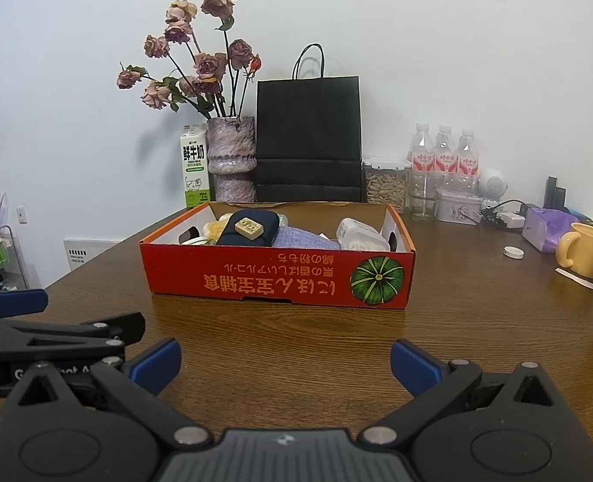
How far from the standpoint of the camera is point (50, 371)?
0.211 ft

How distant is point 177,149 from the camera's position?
93.5 cm

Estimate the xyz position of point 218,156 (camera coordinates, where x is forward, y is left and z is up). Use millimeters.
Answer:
(786, 197, 218)

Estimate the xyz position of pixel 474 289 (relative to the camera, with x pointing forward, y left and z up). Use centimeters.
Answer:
(38.8, -24.4, -6.2)

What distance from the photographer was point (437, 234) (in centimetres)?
60.2

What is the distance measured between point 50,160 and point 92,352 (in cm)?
144.5

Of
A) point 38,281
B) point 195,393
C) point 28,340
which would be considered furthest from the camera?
point 38,281

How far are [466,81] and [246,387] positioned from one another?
0.857m

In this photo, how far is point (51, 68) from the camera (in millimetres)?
921

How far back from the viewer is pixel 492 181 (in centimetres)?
69.9

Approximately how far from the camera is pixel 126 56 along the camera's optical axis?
2.819 feet

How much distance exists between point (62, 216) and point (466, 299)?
1489 millimetres

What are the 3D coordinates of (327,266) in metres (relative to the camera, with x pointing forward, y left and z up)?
(0.341, -0.033, -0.027)

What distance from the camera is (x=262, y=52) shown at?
780mm

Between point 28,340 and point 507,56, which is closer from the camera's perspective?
point 28,340

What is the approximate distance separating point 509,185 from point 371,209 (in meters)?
0.520

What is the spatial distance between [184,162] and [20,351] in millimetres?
819

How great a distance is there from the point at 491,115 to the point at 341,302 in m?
0.714

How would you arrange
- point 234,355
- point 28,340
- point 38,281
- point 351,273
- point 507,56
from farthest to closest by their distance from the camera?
1. point 38,281
2. point 507,56
3. point 351,273
4. point 234,355
5. point 28,340

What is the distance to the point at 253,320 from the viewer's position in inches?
13.29

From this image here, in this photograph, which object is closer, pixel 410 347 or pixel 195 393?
pixel 410 347

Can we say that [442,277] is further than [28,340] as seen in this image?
Yes

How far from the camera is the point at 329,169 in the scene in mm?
743
